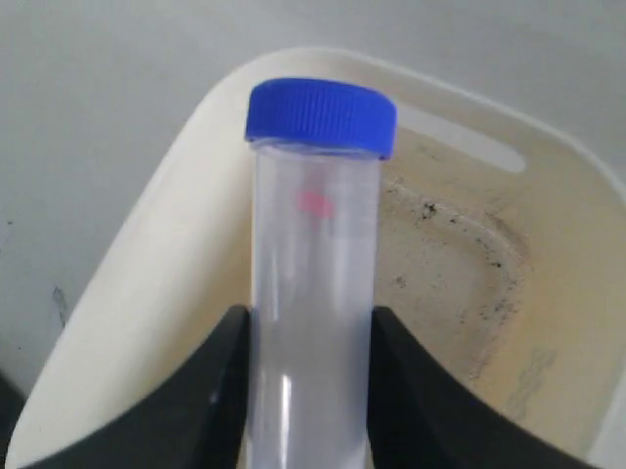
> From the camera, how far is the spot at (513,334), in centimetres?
28.3
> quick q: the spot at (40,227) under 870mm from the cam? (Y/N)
Y.
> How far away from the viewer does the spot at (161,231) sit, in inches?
8.5
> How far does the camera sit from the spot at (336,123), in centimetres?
9.1
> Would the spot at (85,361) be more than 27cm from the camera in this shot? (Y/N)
N.
